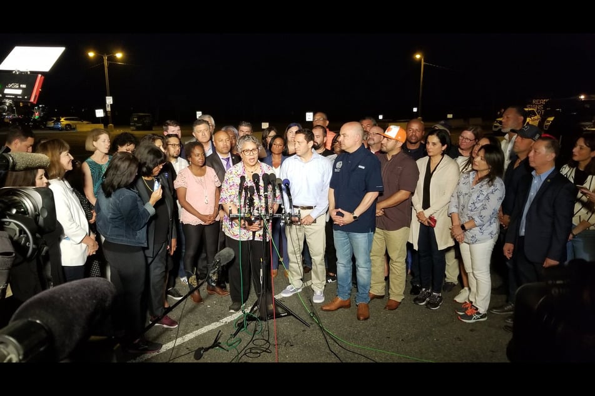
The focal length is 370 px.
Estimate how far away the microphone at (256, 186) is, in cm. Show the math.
Edge pixels: (257, 173), (258, 196)
Real size parallel to the image plane: about 21.5 cm
Apparent size = sqrt((258 - 257)^2 + (196 - 173)^2) = 23 px
Distance = focal length * real size / apparent size = 370 * 21.5 / 23 = 345.9 cm
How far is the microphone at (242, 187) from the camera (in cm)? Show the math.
Edge pixels: (243, 175), (240, 200)
Real size parallel to the image plane: about 24.5 cm
Apparent size = sqrt((243 - 240)^2 + (200 - 175)^2) = 25 px
Distance = focal length * real size / apparent size = 370 * 24.5 / 25 = 362.6 cm
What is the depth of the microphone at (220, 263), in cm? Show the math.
Edge pixels: (209, 274), (234, 252)
Real size parallel to the image plane: about 30.3 cm
Apparent size = sqrt((234 - 209)^2 + (274 - 252)^2) = 33 px
Distance = focal length * real size / apparent size = 370 * 30.3 / 33 = 339.7 cm
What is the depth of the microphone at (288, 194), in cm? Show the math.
Edge pixels: (286, 178), (288, 210)
Real size parallel to the image plane: about 32.1 cm
Apparent size = sqrt((288 - 286)^2 + (210 - 178)^2) = 32 px
Distance = focal length * real size / apparent size = 370 * 32.1 / 32 = 371.2 cm
